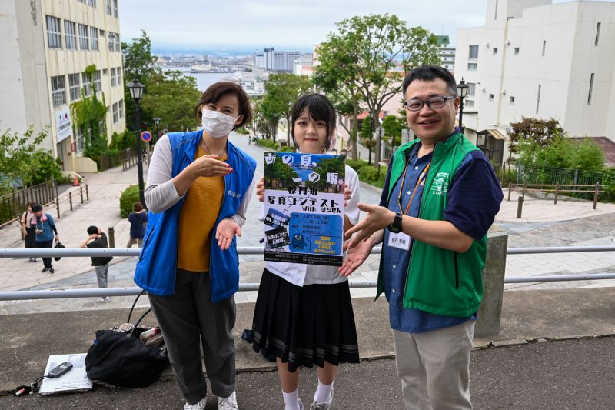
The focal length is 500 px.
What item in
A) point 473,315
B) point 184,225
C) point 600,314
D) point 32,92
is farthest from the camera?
point 32,92

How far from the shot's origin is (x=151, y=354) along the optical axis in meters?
3.47

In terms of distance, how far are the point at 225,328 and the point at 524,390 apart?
6.98 ft

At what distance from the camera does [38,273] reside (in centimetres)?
1238

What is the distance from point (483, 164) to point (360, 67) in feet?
108

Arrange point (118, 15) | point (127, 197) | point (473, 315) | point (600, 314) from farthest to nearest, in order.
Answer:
point (118, 15)
point (127, 197)
point (600, 314)
point (473, 315)

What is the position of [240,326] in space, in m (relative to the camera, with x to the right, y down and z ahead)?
(-0.58, 1.04, 4.30)

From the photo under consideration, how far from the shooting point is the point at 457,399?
2.56m

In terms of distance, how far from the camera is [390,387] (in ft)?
11.6

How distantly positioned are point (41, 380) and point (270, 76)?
55935mm

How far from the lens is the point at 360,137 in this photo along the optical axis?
57.3 metres

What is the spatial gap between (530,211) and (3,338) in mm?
18111

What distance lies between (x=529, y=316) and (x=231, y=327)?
9.55 ft

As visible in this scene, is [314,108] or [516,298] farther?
[516,298]

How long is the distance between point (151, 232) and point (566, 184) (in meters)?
23.9

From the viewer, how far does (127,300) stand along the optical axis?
28.1 ft

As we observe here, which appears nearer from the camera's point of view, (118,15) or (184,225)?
(184,225)

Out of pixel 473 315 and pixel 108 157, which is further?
pixel 108 157

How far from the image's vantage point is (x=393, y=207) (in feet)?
8.87

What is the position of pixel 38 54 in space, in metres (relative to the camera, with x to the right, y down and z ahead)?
(-14.02, -7.84, 26.12)

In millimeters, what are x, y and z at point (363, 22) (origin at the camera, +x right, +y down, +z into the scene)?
(3607, -11793, 32500)

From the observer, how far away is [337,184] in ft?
8.82

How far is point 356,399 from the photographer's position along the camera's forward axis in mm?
3396
